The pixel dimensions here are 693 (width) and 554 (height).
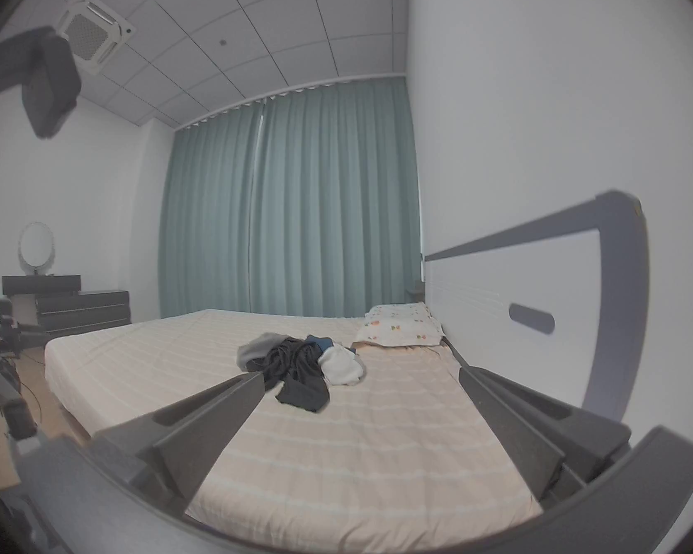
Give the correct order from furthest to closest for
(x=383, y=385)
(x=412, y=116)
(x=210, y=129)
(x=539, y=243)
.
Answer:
(x=210, y=129) > (x=412, y=116) > (x=383, y=385) > (x=539, y=243)

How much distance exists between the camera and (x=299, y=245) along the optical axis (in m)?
2.027

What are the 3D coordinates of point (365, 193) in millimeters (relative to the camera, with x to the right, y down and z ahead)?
(178, -771, 1900)

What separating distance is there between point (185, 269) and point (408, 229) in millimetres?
2642

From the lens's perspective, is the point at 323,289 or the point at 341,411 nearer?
the point at 341,411

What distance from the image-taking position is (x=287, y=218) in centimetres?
203.7

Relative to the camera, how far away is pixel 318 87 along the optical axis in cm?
192.3

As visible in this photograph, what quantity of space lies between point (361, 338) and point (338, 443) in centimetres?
60.5

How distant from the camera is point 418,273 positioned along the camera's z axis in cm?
187.2

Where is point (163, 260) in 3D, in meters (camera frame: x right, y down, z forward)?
(-2.505, -0.202, 2.408)

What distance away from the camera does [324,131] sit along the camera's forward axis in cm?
193.3

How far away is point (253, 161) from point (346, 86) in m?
1.346

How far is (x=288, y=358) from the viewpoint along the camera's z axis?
2.387 feet

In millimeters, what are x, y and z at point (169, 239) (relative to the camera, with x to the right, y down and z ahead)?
(-2380, -469, 2371)

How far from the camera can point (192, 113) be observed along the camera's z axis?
2.066m

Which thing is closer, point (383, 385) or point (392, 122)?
point (383, 385)

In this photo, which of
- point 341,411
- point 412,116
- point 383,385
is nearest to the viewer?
point 341,411

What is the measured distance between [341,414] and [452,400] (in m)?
0.312

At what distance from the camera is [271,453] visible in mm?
362

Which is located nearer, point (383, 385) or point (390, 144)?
point (383, 385)

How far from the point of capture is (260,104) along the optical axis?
205.8 cm

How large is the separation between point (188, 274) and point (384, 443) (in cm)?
282.3

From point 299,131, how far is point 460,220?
203.0 centimetres
